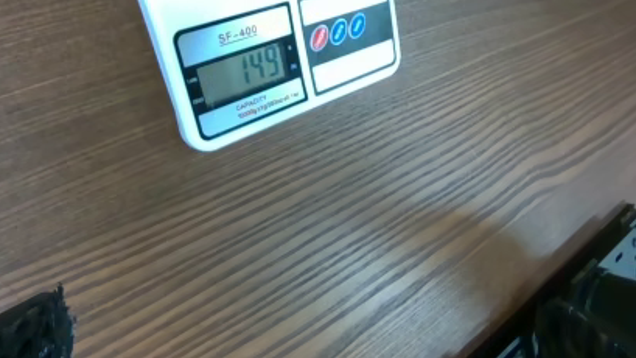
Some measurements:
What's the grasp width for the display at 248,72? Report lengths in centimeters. 2.0 cm
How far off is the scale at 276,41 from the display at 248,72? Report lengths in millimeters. 23 mm
